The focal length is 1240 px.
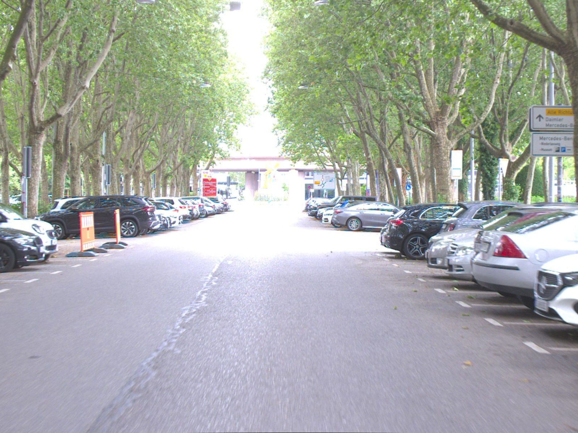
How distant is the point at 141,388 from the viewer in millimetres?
9590

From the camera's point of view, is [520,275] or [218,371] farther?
[520,275]

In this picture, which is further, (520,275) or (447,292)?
(447,292)

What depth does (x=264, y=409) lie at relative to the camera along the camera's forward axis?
866cm

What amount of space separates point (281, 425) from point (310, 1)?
55.2m

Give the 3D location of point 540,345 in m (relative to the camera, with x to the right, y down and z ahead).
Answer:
(2.60, 1.33, 12.76)

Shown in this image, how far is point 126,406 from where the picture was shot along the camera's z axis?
864cm

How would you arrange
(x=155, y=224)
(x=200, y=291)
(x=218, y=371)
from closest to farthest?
(x=218, y=371) → (x=200, y=291) → (x=155, y=224)

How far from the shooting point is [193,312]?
15982mm

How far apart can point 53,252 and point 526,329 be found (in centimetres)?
1380

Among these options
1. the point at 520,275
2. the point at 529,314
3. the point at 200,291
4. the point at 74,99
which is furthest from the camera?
the point at 74,99

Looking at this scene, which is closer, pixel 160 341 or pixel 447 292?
pixel 160 341

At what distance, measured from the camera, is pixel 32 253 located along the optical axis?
995 inches

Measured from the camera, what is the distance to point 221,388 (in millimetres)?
9530

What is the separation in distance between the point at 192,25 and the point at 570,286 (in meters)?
39.1

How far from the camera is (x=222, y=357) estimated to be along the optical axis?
1145 centimetres

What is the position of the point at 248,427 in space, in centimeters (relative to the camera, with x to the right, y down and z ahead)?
(-26, 134, 787)

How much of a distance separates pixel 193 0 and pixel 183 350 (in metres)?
42.8

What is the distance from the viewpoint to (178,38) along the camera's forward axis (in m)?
55.7

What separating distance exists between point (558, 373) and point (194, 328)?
15.5 ft

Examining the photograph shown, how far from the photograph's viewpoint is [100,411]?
8420 millimetres

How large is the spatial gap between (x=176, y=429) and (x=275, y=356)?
3.73 meters

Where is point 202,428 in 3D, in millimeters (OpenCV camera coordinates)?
(-547, 1333, 7831)
